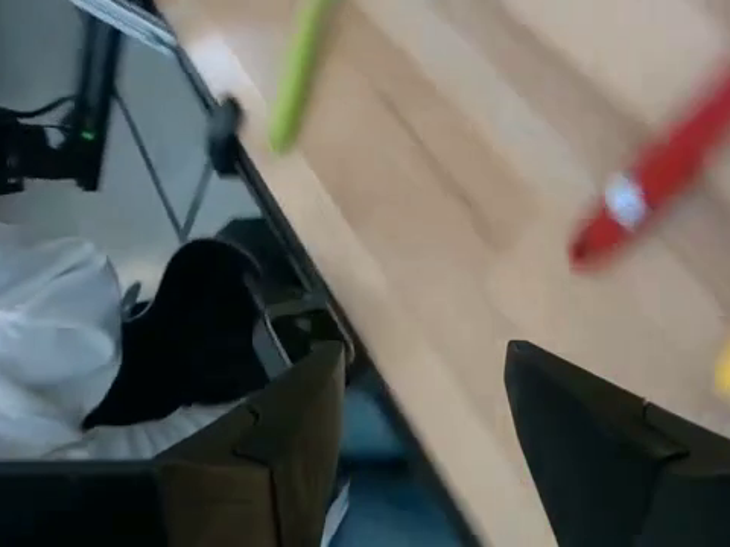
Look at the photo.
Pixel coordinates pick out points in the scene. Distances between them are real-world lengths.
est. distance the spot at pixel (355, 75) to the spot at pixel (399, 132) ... 4.8 centimetres
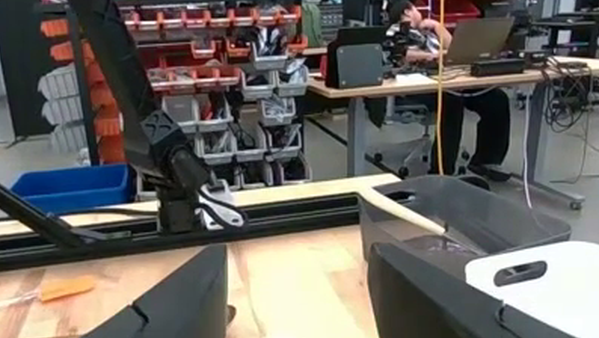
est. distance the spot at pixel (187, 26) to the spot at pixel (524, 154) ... 218.0 centimetres
